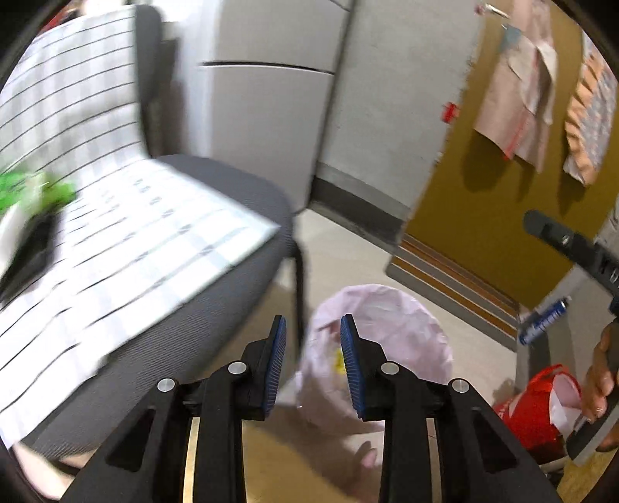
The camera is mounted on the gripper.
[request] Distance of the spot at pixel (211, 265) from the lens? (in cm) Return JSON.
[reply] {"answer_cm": 16.7}
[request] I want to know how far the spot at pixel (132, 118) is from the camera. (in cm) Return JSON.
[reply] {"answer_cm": 26.0}
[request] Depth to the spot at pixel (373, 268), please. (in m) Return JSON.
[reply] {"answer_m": 0.875}
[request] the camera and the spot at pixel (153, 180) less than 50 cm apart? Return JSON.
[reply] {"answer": true}
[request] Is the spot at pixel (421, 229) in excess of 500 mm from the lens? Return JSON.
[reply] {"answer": true}
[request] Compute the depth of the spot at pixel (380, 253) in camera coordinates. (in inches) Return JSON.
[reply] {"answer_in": 37.1}
